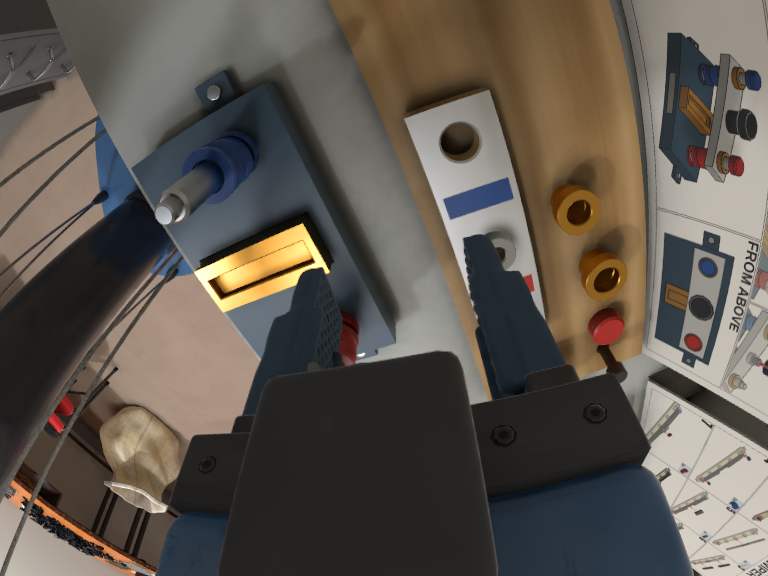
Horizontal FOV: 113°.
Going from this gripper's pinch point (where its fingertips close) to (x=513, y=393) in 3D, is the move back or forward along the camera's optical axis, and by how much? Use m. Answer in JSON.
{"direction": "back", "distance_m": 0.071}

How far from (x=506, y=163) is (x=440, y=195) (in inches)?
1.66

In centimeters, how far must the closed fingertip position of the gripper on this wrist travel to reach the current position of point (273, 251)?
10.5

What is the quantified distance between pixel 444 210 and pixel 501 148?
1.92 inches

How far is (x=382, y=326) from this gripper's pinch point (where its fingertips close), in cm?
12.7

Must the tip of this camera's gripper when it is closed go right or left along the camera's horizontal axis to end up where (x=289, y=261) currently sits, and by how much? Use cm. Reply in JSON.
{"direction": "left", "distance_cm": 6.6}

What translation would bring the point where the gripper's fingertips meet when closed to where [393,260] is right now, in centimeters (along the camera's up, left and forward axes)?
(1.7, -0.1, 12.0)

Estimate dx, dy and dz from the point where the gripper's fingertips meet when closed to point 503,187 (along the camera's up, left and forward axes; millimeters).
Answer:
(54, -62, 53)

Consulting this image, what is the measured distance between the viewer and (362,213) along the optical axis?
0.258 m

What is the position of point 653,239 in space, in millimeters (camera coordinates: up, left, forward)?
(38, -211, 253)

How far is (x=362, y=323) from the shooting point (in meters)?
0.280

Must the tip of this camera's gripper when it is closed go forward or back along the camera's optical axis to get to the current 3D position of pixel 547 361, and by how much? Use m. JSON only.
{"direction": "back", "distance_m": 0.072}

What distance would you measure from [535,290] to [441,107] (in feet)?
0.447

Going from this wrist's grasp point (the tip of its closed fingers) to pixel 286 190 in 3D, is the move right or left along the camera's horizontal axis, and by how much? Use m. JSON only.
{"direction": "left", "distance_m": 0.064}

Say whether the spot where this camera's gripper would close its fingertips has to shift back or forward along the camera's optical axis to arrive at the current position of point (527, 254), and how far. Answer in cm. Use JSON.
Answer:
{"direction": "forward", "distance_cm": 7.7}

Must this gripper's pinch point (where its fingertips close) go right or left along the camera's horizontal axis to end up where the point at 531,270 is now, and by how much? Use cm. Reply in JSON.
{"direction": "right", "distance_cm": 9.0}

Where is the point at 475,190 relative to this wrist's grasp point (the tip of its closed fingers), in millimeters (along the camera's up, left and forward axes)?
(52, -46, 54)

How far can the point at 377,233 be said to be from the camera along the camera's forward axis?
0.266 metres

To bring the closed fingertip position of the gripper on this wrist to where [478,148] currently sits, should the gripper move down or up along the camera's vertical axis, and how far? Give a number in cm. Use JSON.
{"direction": "up", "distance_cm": 7.3}

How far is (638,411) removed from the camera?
0.392 metres
